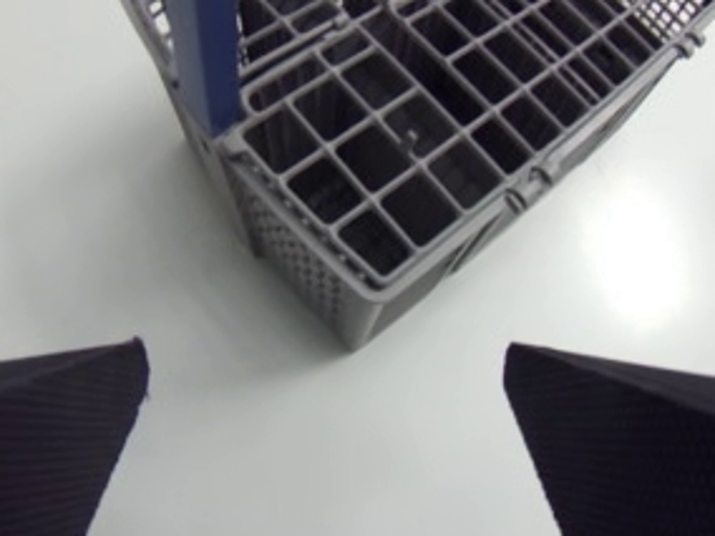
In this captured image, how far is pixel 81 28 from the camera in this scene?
30.3cm

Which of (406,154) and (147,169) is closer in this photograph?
(406,154)

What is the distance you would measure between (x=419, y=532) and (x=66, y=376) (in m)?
0.204

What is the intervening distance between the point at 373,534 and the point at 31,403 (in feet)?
0.670

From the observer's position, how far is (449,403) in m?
0.255

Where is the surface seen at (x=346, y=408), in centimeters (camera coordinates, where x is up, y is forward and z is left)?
(-6.4, 25.2, 0.5)

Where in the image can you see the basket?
(424, 81)

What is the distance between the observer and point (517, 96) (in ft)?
0.542

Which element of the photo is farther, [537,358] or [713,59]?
[713,59]

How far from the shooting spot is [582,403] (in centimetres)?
8.2

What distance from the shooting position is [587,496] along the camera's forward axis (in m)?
0.080

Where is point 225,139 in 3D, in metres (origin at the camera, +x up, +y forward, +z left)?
(0.036, 0.155, 0.037)

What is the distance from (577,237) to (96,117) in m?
0.269

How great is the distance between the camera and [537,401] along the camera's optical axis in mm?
99

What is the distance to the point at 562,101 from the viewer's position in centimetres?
17.2

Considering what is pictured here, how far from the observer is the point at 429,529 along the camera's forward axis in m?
0.238

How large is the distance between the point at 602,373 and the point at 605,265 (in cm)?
22.3

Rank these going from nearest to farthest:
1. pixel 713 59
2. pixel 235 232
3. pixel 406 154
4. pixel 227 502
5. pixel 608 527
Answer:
1. pixel 608 527
2. pixel 406 154
3. pixel 227 502
4. pixel 235 232
5. pixel 713 59
